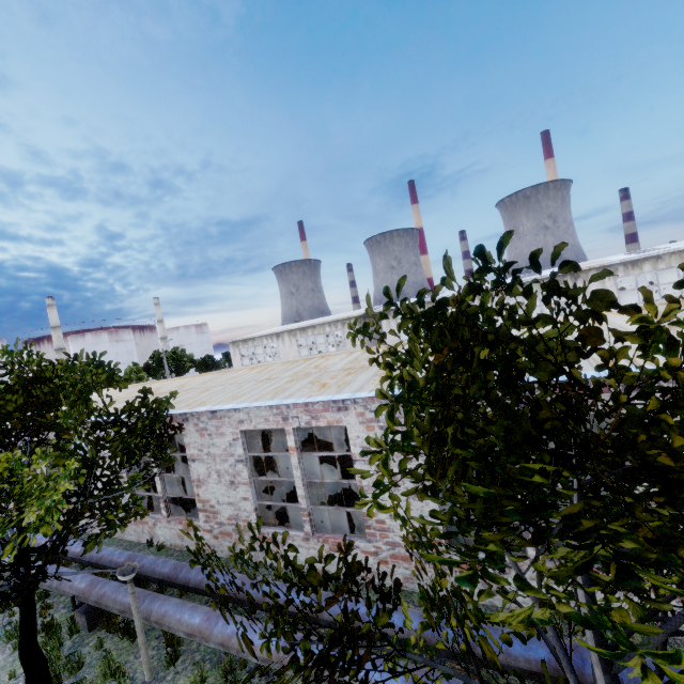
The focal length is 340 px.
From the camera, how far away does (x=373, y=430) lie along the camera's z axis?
28.0 ft

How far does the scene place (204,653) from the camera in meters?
7.82

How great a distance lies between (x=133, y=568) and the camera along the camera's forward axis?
6000mm

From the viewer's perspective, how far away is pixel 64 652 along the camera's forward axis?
8.60 meters

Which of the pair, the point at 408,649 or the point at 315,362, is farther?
the point at 315,362

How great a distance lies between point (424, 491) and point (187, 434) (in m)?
11.2

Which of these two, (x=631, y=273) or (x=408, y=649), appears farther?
(x=631, y=273)

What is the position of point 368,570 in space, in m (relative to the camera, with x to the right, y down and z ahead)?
(0.21, 1.85, 2.77)

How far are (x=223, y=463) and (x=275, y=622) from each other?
27.6 feet

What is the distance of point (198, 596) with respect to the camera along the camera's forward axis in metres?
9.73

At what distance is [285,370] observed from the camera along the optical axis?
1433 cm

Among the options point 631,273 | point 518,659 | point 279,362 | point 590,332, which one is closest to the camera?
point 590,332

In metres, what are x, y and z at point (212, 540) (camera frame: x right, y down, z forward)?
(-4.39, 6.71, 11.57)

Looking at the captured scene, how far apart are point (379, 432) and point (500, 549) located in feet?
22.4

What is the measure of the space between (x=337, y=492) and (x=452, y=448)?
10024 mm

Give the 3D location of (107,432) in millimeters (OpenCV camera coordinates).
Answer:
(-4895, 1885, 7137)

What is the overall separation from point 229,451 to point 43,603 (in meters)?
6.96

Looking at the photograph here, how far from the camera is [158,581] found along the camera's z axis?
30.1 feet

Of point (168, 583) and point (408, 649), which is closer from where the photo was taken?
point (408, 649)

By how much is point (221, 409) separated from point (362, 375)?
4397 mm

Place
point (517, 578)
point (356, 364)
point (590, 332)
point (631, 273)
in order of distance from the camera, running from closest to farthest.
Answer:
point (517, 578) < point (590, 332) < point (356, 364) < point (631, 273)

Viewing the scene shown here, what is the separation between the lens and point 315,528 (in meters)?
9.83

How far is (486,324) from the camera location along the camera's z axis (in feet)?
9.74
